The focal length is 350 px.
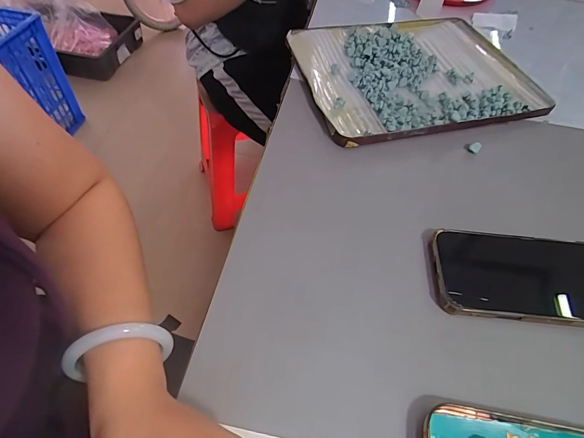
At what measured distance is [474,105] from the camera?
438 millimetres

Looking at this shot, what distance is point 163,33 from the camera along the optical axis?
2.005 metres

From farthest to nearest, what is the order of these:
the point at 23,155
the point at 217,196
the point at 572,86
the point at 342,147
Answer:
the point at 217,196, the point at 572,86, the point at 342,147, the point at 23,155

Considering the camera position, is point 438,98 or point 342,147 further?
point 438,98

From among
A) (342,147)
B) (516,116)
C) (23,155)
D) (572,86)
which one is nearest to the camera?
(23,155)

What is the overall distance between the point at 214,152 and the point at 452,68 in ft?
2.221

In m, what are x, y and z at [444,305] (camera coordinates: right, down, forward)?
(0.124, 0.070, 0.289)

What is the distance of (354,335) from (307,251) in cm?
10.2

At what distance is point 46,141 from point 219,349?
25.4 centimetres

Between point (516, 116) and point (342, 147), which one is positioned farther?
point (516, 116)

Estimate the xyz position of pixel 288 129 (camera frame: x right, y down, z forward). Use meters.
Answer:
(-0.005, -0.105, 0.415)

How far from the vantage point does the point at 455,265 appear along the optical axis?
299mm

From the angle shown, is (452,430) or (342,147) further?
(342,147)

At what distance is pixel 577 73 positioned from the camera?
0.692 meters

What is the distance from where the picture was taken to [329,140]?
40.3 centimetres

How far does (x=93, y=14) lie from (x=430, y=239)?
2.293 meters

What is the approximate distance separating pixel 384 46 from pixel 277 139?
0.721 feet

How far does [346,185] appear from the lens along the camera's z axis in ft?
1.323

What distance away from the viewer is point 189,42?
2.746ft

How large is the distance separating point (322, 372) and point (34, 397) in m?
0.251

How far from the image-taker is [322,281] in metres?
0.392

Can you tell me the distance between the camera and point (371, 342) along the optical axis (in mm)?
366

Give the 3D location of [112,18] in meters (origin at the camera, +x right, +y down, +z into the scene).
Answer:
(-0.966, -1.082, 1.909)
